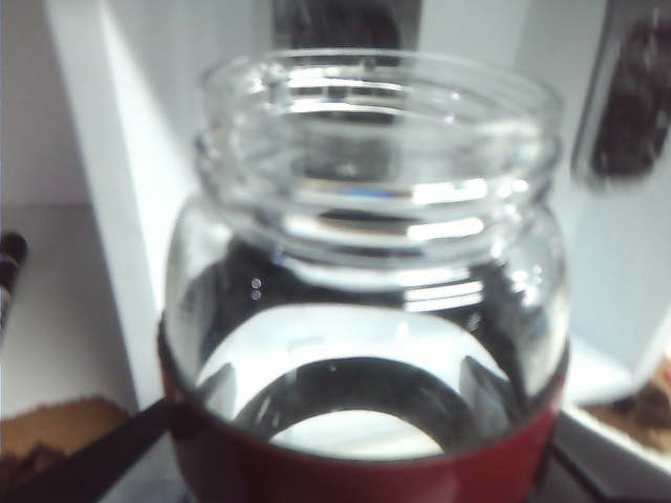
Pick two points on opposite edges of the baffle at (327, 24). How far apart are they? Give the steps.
True span ≈ 4.0 cm
Edges: (273, 24), (418, 24)
Apparent span = 418 - 273 = 145 px
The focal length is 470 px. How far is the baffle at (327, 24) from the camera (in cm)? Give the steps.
Depth = focal length × true span / apparent span = 470 × 4.0 / 145 = 13.0 cm
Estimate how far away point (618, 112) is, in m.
0.15
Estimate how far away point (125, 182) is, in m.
0.13
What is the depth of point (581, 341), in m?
0.27
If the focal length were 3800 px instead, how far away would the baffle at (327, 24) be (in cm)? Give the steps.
Depth = focal length × true span / apparent span = 3800 × 4.0 / 145 = 104.8 cm
